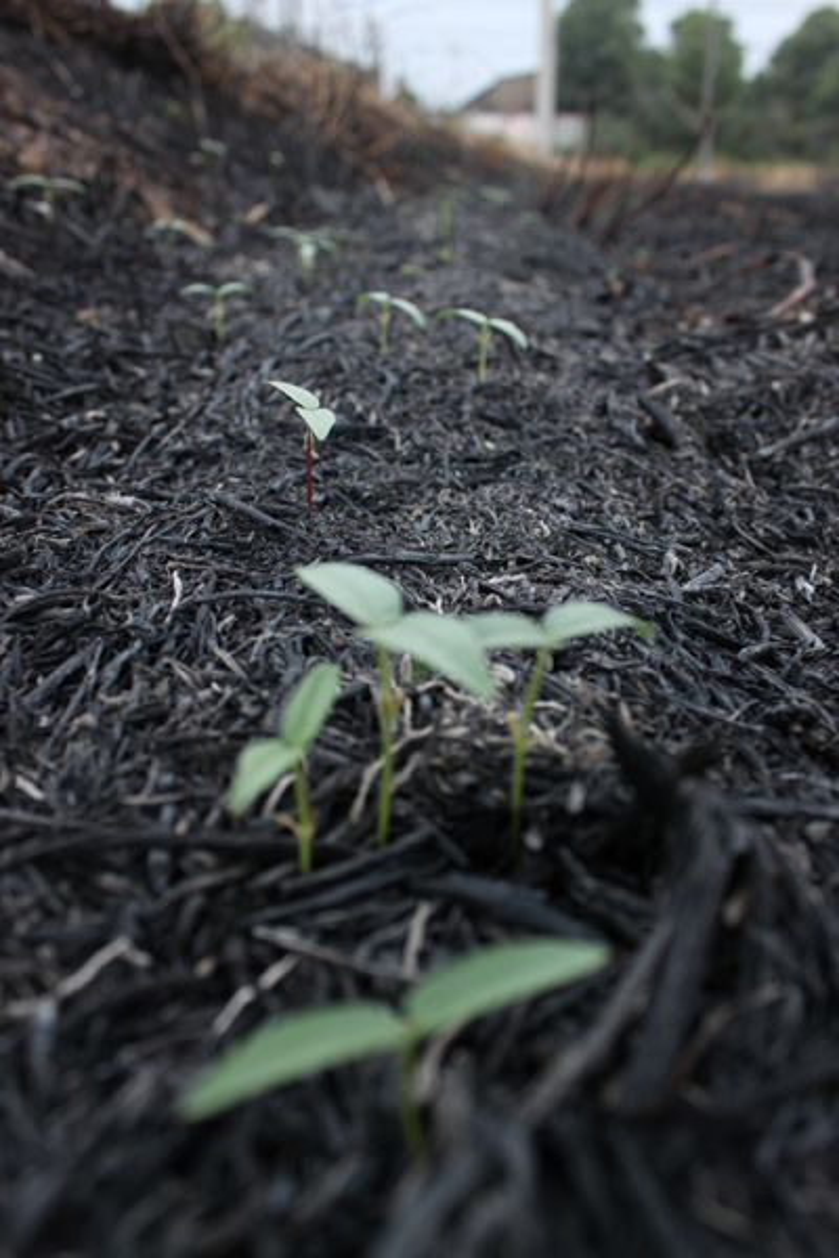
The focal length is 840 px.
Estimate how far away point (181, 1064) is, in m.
0.17
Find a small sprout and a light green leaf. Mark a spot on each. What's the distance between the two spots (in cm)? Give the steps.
Small sprout: pixel (389, 1028), depth ~ 13.5 cm
Light green leaf: pixel (292, 1053), depth ~ 13.0 cm
Difference across the image ~ 1.5 cm
Depth difference = 13.5 - 13.0 = 0.5 cm
Total distance = sqrt(difference across the image**2 + depth difference**2) = sqrt(1.5**2 + 0.5**2) = 1.6 cm
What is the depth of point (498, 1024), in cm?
17.9
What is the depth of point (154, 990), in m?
0.18
